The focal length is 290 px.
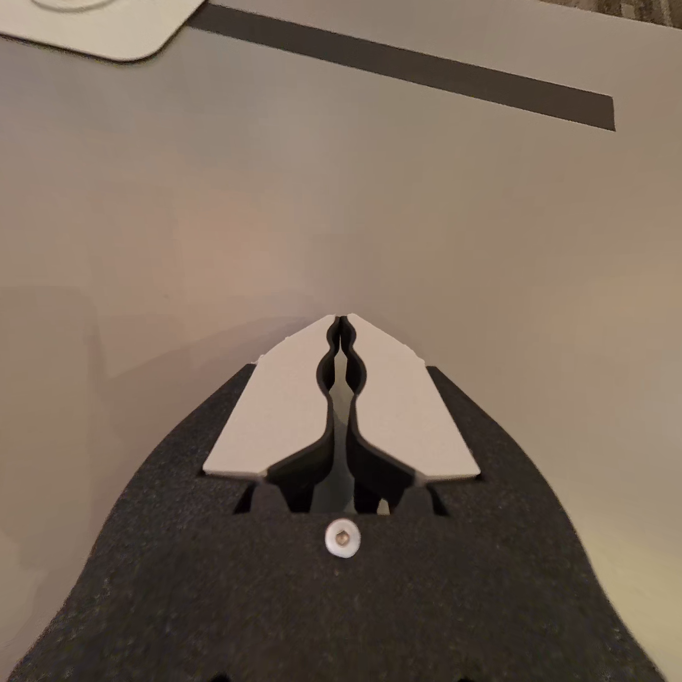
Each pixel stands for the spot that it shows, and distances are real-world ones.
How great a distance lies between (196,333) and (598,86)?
1.326 feet

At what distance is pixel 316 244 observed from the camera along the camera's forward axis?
192 mm

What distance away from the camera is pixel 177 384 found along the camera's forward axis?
0.515ft

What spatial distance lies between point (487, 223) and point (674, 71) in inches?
11.29

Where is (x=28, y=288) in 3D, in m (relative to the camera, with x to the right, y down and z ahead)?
(-0.189, -0.032, 0.173)

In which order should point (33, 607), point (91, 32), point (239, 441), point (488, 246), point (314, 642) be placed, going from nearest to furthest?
point (314, 642), point (239, 441), point (33, 607), point (488, 246), point (91, 32)

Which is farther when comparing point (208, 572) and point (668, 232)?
point (668, 232)

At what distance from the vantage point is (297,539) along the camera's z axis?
4.9cm

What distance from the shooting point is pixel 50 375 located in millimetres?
156

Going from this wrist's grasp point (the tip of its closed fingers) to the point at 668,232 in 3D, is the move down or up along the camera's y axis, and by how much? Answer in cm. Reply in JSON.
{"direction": "up", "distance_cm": 6.7}

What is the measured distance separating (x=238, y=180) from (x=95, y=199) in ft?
0.319

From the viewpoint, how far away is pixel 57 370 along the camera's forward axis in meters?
0.157

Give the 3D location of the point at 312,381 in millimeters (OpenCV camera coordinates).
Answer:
(-9, 12, 87)

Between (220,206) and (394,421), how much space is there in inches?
7.74

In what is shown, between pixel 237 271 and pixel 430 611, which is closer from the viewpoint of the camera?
pixel 430 611

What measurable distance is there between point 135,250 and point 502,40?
1.279 feet

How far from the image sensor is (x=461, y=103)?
248mm

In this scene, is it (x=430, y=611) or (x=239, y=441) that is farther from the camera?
(x=239, y=441)

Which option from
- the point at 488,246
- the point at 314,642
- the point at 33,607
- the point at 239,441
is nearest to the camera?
the point at 314,642

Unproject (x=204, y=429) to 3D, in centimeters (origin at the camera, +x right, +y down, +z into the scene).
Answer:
(-3.4, 2.2, 7.2)

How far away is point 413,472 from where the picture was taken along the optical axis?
0.064 metres

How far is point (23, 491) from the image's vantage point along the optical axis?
5.37 inches

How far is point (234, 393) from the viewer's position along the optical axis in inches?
3.27

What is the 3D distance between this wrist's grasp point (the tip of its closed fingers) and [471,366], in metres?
0.083

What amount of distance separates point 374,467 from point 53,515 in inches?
6.46

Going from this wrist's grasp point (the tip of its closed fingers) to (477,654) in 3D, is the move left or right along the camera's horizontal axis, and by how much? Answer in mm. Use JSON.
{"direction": "right", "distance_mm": 18}

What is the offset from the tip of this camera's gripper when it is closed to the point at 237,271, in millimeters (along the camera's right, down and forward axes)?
(-67, -34, 40)
